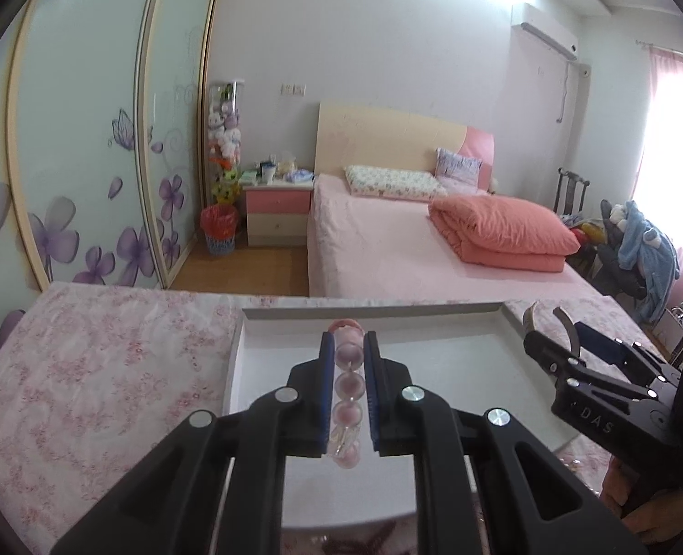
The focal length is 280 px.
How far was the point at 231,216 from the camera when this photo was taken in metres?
1.750

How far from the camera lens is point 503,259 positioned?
43.39 inches

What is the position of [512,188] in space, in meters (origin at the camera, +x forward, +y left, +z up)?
(2.284, -1.668, 0.871)

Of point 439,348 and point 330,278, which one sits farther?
point 330,278

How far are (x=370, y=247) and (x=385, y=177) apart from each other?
2.656 ft

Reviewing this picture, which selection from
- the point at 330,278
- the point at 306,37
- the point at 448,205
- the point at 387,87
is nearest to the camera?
the point at 330,278

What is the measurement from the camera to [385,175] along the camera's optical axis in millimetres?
1817

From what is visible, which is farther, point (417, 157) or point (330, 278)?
point (417, 157)

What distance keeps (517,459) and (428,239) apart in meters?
1.322

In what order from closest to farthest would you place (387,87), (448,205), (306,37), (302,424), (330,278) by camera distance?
(302,424), (330,278), (448,205), (306,37), (387,87)

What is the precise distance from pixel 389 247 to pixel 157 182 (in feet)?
4.186

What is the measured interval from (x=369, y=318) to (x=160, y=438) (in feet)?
0.808

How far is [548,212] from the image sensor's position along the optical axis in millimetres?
1167

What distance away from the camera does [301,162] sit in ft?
6.555

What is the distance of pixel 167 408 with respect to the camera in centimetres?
19.9

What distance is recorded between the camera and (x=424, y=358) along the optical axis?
0.288 meters

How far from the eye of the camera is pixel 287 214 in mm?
1842

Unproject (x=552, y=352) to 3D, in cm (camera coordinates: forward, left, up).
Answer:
(13.6, -13.3, -4.8)

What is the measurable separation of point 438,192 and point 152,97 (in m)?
1.797

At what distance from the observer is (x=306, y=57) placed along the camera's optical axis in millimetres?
1547

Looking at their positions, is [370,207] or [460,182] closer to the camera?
[370,207]

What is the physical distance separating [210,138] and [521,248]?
1.979 meters

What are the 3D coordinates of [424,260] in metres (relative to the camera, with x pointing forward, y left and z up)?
(1.127, -0.341, 0.070)
